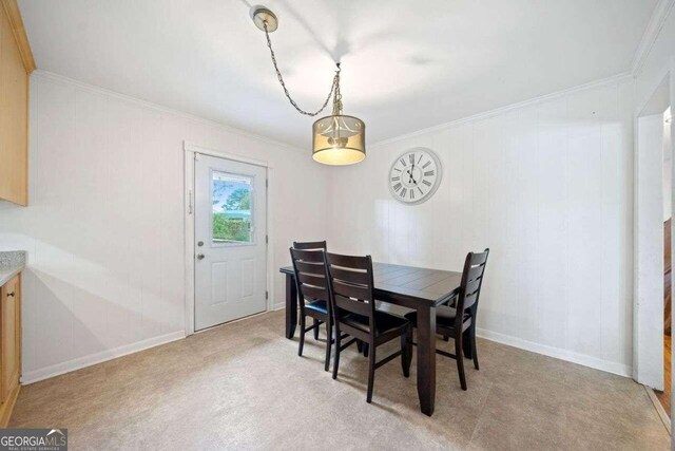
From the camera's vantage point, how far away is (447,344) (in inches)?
102

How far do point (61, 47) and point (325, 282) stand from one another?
2399 millimetres

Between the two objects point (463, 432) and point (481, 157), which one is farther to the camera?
point (481, 157)

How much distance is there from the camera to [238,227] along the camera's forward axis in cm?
325

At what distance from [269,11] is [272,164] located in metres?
2.21

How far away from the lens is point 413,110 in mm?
2717

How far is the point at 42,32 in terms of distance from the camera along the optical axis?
1.63 meters

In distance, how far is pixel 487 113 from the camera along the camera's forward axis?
274 centimetres

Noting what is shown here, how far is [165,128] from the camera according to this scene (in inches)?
104

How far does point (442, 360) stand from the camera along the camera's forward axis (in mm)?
2305

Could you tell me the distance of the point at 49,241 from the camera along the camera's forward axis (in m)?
2.06

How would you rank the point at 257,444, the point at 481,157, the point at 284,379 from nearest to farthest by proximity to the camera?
1. the point at 257,444
2. the point at 284,379
3. the point at 481,157

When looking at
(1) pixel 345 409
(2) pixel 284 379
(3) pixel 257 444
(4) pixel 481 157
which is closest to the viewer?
(3) pixel 257 444

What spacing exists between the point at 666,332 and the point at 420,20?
3643mm

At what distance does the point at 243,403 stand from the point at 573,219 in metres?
2.98

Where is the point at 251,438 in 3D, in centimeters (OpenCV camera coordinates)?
(-48, 118, 146)

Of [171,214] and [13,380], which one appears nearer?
[13,380]

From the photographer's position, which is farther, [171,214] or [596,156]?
[171,214]

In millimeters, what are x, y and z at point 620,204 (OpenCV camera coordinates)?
(2230, -166, 2084)

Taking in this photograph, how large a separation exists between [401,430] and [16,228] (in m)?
2.99

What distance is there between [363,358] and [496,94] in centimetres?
263

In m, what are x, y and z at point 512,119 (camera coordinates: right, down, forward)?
(1.73, -1.04, 2.62)

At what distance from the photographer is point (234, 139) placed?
10.5ft
